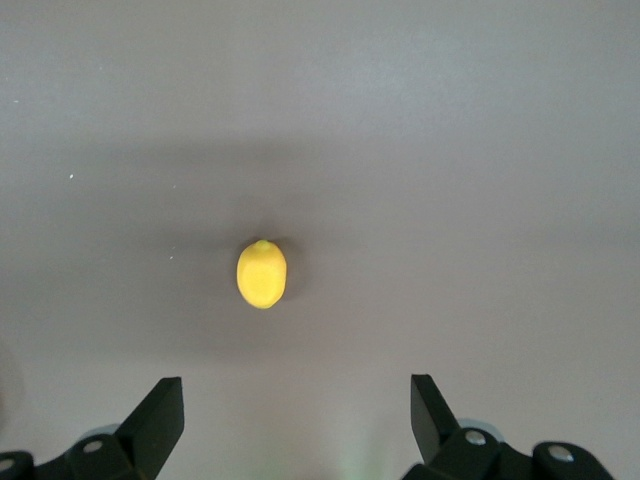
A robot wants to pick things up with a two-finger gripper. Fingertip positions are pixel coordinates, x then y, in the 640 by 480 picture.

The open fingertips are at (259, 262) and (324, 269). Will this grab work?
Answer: No

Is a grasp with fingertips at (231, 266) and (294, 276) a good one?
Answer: Yes

